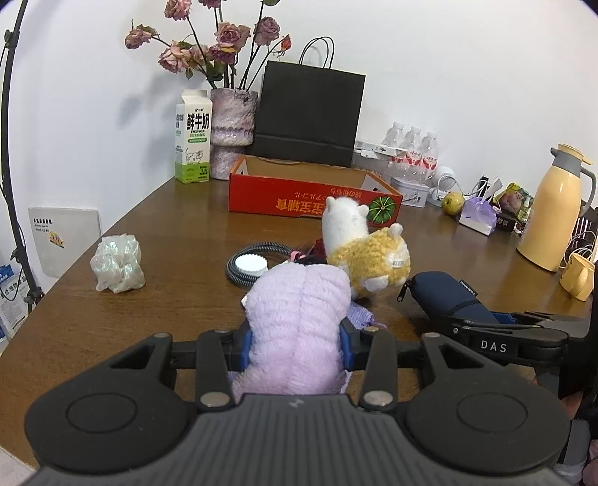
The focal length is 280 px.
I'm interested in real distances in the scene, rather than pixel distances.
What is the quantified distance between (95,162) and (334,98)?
78.4cm

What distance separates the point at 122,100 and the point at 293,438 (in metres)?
0.954

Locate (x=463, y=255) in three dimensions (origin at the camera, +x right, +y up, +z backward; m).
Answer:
(0.325, -0.012, -0.480)

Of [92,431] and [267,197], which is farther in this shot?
[267,197]

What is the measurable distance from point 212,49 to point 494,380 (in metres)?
0.664

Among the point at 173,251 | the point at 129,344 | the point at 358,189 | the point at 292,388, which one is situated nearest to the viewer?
the point at 292,388

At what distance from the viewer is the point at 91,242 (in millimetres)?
843

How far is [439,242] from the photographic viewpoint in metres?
0.518

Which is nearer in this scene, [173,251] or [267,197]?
[173,251]

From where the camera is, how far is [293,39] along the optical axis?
0.627 metres

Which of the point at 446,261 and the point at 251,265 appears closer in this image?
the point at 251,265

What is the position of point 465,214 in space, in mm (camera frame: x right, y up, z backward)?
(455, 94, -658)

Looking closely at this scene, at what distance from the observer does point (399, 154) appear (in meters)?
0.669

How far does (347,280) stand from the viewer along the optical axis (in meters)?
0.145

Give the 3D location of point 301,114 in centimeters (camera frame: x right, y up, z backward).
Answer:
(1.0, 33.7, -63.8)

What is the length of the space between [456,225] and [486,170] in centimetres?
41.3

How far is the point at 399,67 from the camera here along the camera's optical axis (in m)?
0.674

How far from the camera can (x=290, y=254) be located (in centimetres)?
33.1

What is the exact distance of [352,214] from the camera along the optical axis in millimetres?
305

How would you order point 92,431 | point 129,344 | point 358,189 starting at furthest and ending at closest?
1. point 358,189
2. point 129,344
3. point 92,431

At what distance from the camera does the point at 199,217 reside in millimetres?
461

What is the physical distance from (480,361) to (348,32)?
868 mm

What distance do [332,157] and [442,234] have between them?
13.13 inches
